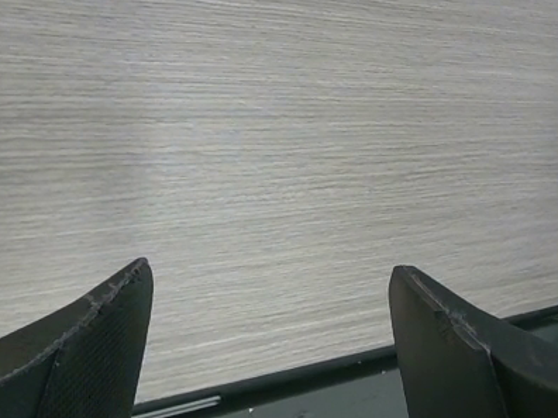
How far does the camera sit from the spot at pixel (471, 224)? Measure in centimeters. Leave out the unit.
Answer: 41.7
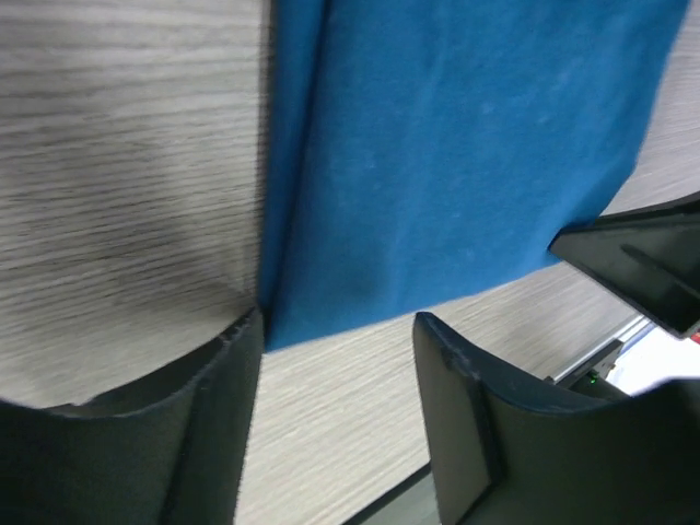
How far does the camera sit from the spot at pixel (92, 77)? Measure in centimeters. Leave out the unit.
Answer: 9.2
